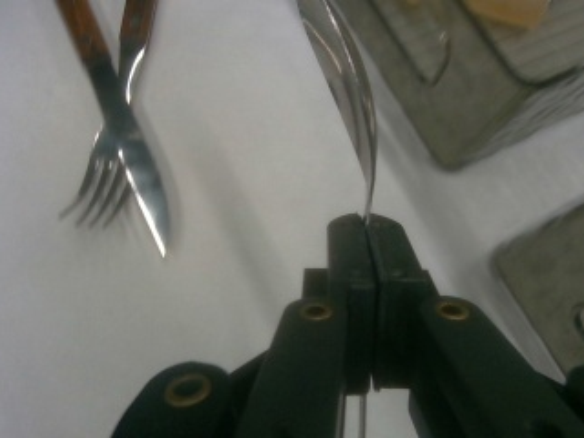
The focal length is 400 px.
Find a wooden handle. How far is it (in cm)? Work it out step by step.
Position in the image: (128, 31)
Edge pixels: (122, 19), (152, 25)
Span in the image = √((152 - 122)² + (25 - 19)²) = 31 px
True span ≈ 1.6 cm
Depth = focal length × true span / span in the image = 400 × 1.6 / 31 = 20.6 cm
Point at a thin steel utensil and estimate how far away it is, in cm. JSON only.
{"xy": [121, 174], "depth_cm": 18.9}
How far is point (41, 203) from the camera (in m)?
0.182
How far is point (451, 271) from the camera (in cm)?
19.4
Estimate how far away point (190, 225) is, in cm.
18.6
